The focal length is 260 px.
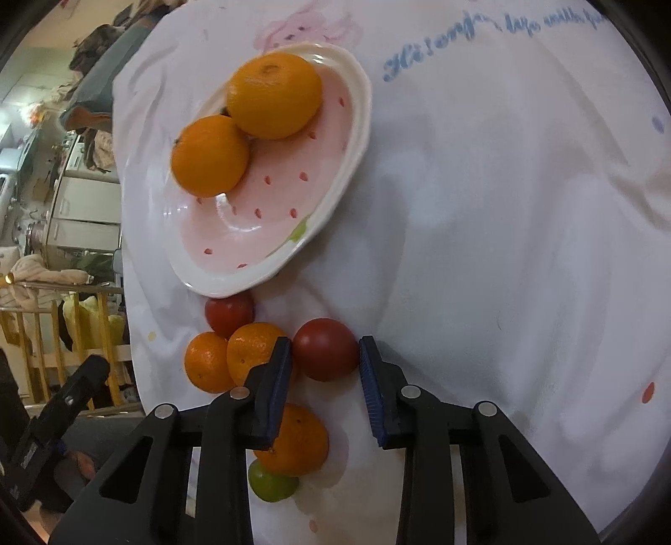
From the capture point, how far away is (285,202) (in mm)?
156

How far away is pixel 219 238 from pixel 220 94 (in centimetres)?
13.9

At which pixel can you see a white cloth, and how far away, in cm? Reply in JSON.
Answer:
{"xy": [503, 210], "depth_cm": 8.0}

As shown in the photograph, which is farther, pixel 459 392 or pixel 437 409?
pixel 459 392

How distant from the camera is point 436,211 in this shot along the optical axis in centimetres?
9.8

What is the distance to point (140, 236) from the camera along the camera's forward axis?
0.228m

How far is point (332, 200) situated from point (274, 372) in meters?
0.075

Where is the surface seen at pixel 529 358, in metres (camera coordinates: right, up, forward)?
(0.076, -0.030, 0.071)

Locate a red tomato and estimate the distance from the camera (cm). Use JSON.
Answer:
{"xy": [325, 354], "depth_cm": 11.1}

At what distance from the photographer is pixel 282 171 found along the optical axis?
0.161 m

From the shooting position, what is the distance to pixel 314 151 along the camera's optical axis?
0.148 metres

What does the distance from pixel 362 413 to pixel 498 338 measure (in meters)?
0.073

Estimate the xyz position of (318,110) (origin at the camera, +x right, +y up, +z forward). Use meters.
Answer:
(-0.004, 0.109, 0.143)

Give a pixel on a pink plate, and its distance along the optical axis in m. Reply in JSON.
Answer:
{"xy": [277, 235], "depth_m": 0.152}

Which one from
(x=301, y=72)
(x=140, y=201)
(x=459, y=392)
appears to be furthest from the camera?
(x=140, y=201)

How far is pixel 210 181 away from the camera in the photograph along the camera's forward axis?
0.509 ft

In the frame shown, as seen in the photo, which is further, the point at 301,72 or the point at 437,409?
the point at 301,72

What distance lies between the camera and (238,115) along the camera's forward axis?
5.06 inches

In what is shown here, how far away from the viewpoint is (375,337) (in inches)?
4.60

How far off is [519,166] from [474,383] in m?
0.089
